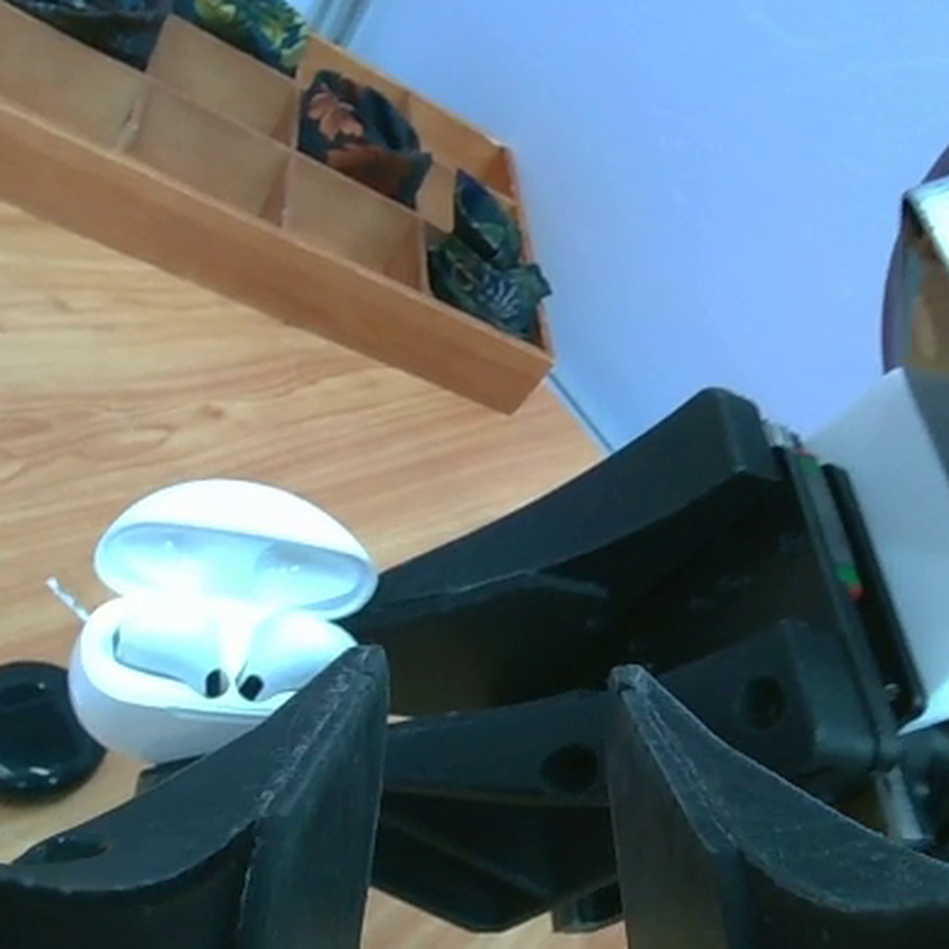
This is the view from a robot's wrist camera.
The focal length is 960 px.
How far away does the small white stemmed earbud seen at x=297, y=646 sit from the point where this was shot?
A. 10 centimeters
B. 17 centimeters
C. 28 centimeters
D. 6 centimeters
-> B.
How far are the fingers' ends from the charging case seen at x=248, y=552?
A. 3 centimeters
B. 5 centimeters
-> B.
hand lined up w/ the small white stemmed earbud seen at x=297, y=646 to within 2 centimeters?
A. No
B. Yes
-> A.
